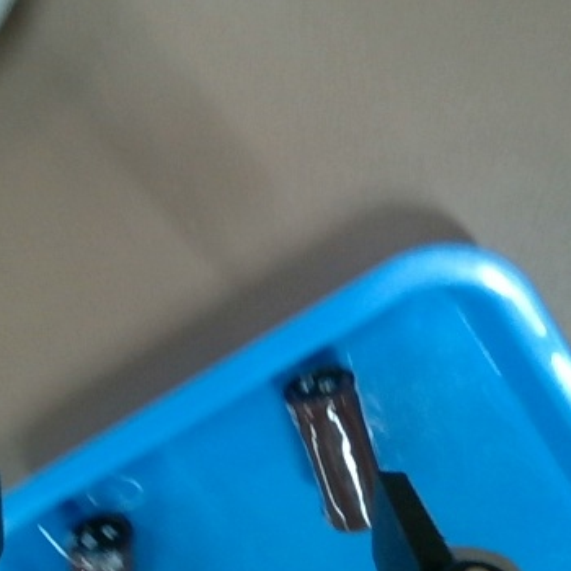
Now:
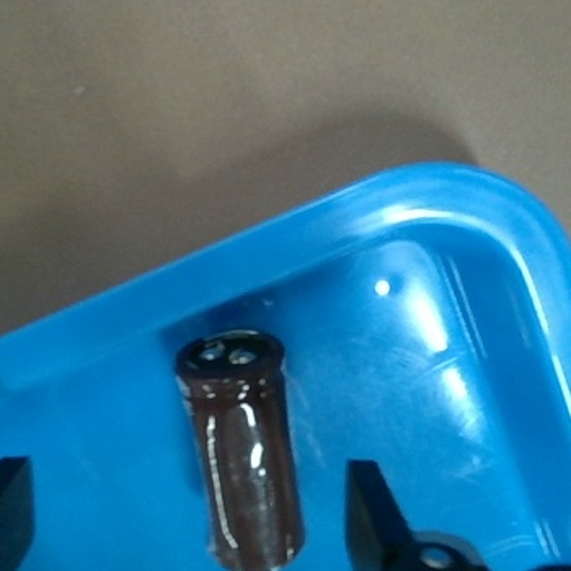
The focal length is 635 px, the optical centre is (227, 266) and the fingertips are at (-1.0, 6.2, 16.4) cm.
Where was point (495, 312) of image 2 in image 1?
[501, 338]
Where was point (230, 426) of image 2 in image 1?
[326, 432]
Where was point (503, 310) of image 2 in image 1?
[505, 338]
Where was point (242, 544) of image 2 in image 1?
[345, 510]
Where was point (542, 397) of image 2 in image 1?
[549, 402]
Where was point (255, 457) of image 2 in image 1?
[346, 452]
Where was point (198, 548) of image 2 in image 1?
[316, 521]
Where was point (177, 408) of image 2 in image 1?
[289, 424]
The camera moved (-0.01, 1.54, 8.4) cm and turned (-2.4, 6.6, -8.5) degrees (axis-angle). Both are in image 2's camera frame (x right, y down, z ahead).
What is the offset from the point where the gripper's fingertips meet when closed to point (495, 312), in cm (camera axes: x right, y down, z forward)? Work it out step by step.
Match in image 1: (501, 338)
Lens distortion: small
Without the rotation = (501, 338) rotated by (2.4, -6.6, 8.5) degrees = (406, 341)
Parallax in x = 406 - 495 = -89 px
Pixels from centre = 406 - 227 = 179 px
Depth = (focal length * move right - pixels from centre * move ahead) / parallax = (635 * (-0.01) - 179 * 8.4) / (-89) = (-6.35 - 1503.6) / (-89) = -1509.95 / (-89) = 17.0 cm
Right of the camera = (x - centre x) * depth / focal length = (495 - 227) * 17.0 / 635 = 7.2 cm
Down from the camera = (y - centre y) * depth / focal length = (312 - 266) * 17.0 / 635 = 1.2 cm
Offset = (right, down, depth) - fingertips = (7.2, 1.2, 17.0) - (-1.0, 6.2, 16.4) = (8.2, -5.0, 0.6) cm
Would closing now pinch that exact spot? no
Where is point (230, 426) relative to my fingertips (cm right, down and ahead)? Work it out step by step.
Match in image 1: (326, 432)
Lens distortion: small, but there's too little parallax to triangulate reliably
Depth ≈ 16.1 cm
Right of the camera = (x - centre x) * depth / focal length = (230 - 227) * 16.1 / 635 = 0.1 cm
Down from the camera = (y - centre y) * depth / focal length = (426 - 266) * 16.1 / 635 = 4.1 cm
Offset = (right, down, depth) - fingertips = (0.1, 4.1, 16.1) - (-1.0, 6.2, 16.4) = (1.1, -2.1, -0.3) cm
Would closing now pinch that exact spot? no
